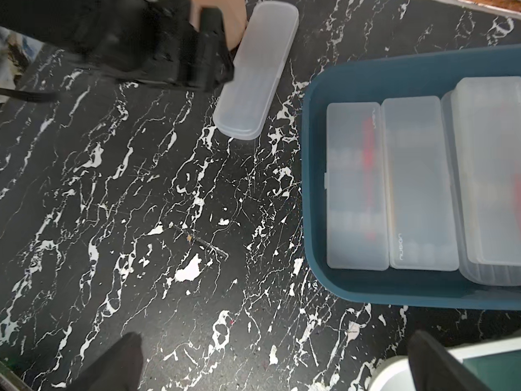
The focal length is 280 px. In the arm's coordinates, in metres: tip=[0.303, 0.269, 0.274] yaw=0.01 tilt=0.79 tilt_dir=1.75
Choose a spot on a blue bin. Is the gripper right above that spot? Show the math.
Blue bin: at (430, 73)
Where the gripper would land: (311, 302)
Gap right in the image: about 0.149 m
Gap up in the image: about 0.242 m
Image right, in the arm's axes = (cos(yaw), sin(yaw)) = (cos(0.01), sin(0.01)) = (1.000, 0.010)
Image up, in the arm's axes = (-sin(yaw), cos(yaw)) = (-0.010, 1.000)
Move = gap right * image right + gap up * image up = 0.149 * (1.000, 0.010) + 0.242 * (-0.010, 1.000) = (0.147, 0.243) m
New position = tip + move = (0.303, 0.269) + (0.147, 0.243) = (0.450, 0.512) m
Length of the move = sqrt(0.147^2 + 0.243^2) = 0.284 m
Lined up (within 0.02 m)? 0.284 >= 0.02, so no
